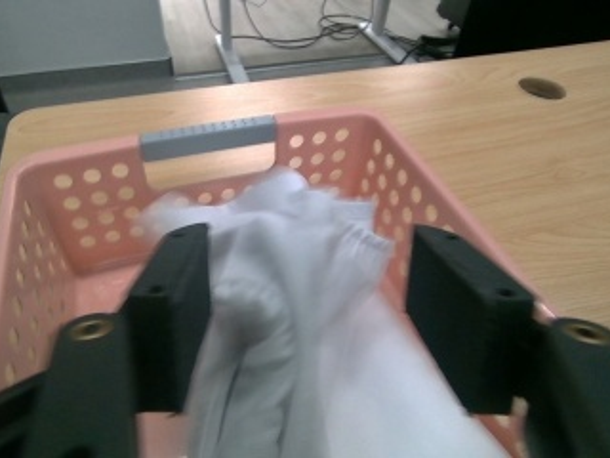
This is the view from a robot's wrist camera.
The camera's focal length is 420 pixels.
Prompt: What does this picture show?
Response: A robot gripper's dark jaws are over a pink plastic basket on a wooden table, with a blurry pale cloth between them.

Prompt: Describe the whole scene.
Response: A pink basket with round holes and a grey handle sits on a light wood table, with whitish fabric in it and a gripper's black jaws on either side. The table has a round cable hole near its far edge. Beyond it, metal legs and loose black cables can be seen on the floor.

Prompt: i need the depth for the cloth at <300, 287>
Response: That's 13.1 cm.

Prompt: From the camera, how far is the spot at <134, 41>?
Response: Somewhere near 151.7 cm.

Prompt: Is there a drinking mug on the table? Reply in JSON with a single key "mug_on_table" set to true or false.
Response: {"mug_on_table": false}

